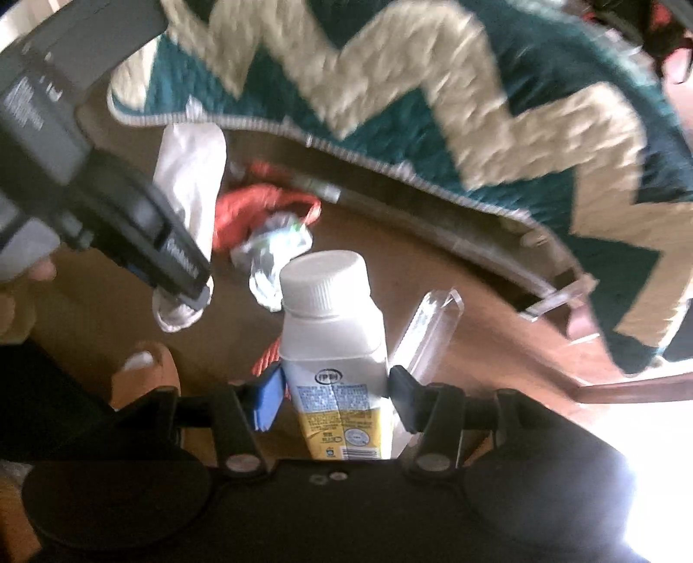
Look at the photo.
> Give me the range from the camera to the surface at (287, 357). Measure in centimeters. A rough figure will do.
~12cm.
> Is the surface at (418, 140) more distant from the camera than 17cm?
Yes.
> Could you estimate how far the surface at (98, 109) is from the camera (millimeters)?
~656mm.
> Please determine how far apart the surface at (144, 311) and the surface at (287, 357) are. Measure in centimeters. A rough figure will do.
~49cm.
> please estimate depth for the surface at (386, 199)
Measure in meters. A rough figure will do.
~0.43m.
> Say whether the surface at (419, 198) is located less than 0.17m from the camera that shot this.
No.
